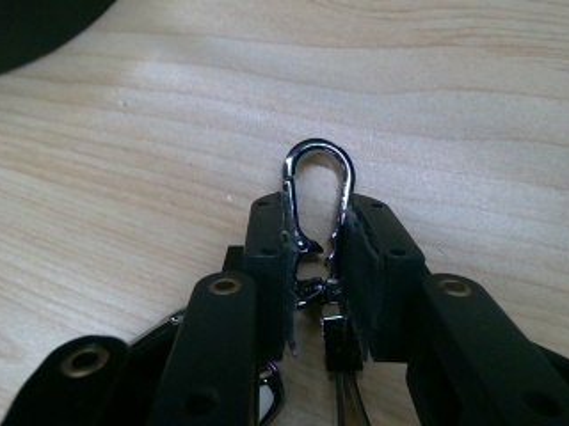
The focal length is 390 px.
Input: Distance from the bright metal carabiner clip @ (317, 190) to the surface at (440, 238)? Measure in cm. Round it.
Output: About 4 cm, straight-line.
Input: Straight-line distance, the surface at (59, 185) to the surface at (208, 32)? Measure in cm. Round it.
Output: The distance is about 7 cm.
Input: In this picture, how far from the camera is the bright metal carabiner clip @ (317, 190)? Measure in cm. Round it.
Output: The depth is 12 cm.
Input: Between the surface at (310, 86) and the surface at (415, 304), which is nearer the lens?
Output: Pretty sure it's the surface at (415, 304).
